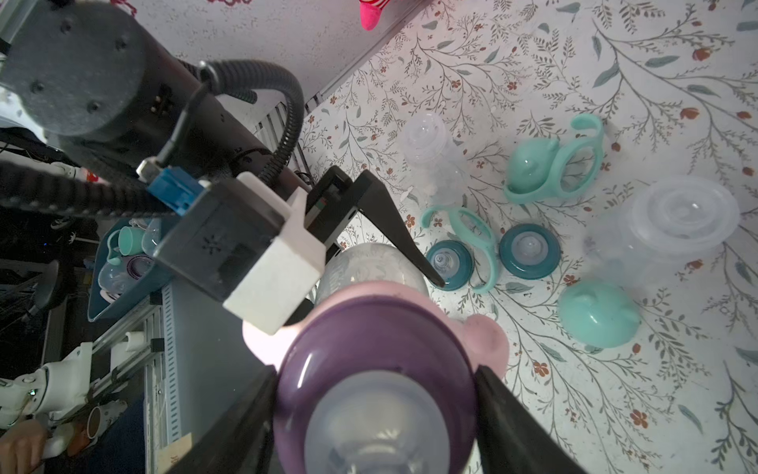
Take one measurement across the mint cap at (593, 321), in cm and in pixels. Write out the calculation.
Real size: about 6.4 cm
Opposite edges: (581, 342), (614, 285)
Size in pixels = sqrt((614 - 581)^2 + (342 - 285)^2) = 66 px
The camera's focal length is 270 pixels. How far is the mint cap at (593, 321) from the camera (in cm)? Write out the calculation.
Distance = focal length * real size / size in pixels = 270 * 6.4 / 66 = 26.2 cm
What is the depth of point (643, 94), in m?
0.334
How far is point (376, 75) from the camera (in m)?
0.545
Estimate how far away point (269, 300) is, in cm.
8.4
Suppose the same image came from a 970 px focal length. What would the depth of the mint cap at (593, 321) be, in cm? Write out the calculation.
Distance = focal length * real size / size in pixels = 970 * 6.4 / 66 = 94.1 cm
